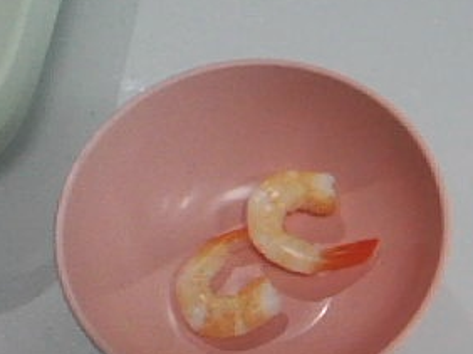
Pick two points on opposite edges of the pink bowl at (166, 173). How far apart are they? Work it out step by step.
Real size: about 13.3 cm
Edges: (56, 234), (447, 234)
Size in pixels = 447 - 56 = 391 px
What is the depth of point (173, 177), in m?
0.319
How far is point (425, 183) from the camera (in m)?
0.298
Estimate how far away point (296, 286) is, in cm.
32.2
